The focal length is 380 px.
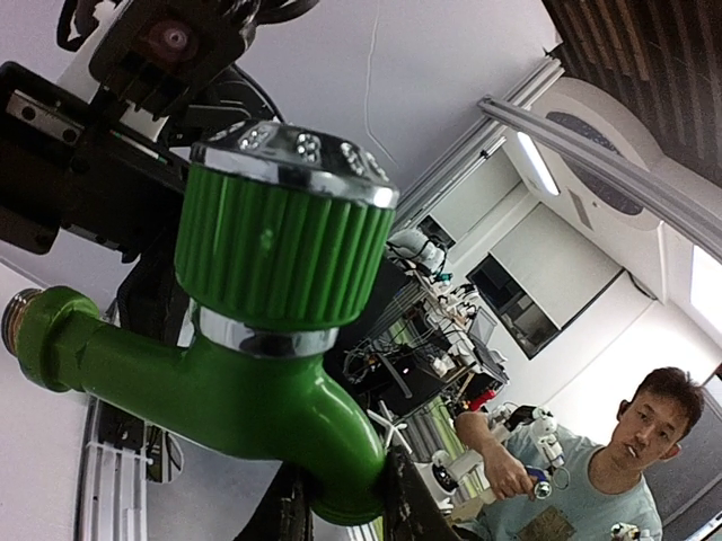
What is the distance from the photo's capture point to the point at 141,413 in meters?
0.077

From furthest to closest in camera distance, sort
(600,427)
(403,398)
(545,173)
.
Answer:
(545,173) > (600,427) > (403,398)

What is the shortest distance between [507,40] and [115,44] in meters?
0.684

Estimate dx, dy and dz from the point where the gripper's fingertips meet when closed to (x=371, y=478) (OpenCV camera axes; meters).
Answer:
(0.004, -0.002, -0.014)

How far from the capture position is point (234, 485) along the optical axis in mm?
560

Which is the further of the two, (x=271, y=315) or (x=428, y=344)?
(x=428, y=344)

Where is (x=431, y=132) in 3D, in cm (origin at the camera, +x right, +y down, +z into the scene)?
(14.0, -23.2, 64.1)

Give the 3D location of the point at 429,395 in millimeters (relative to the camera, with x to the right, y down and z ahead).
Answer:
(569, 962, 2677)

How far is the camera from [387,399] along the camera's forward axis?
274.7 cm

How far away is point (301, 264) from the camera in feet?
0.221

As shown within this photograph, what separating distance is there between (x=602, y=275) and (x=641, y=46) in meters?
3.587

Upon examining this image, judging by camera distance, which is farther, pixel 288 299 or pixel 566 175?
pixel 566 175

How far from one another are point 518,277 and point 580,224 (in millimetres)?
1165

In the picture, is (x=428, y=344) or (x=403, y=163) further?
(x=428, y=344)

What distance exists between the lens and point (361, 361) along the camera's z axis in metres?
2.731

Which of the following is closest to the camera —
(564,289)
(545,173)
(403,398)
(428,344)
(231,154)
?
(231,154)

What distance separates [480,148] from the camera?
2.187 feet

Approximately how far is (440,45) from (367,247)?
60.6cm

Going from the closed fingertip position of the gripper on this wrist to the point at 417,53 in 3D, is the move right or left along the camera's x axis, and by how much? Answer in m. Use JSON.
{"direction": "right", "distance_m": 0.105}

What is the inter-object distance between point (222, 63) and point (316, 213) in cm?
6.8

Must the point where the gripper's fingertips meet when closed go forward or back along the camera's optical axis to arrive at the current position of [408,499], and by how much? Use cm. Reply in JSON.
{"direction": "back", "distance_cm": 2.7}

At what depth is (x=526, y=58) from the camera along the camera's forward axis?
60.1 cm

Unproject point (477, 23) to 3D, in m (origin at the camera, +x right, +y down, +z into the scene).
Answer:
(0.212, -0.406, 0.536)

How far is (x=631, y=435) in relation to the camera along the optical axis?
674 millimetres

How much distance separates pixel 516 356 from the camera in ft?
15.575

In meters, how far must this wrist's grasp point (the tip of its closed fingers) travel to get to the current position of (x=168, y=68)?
0.124

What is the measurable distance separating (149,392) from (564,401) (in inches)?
202.07
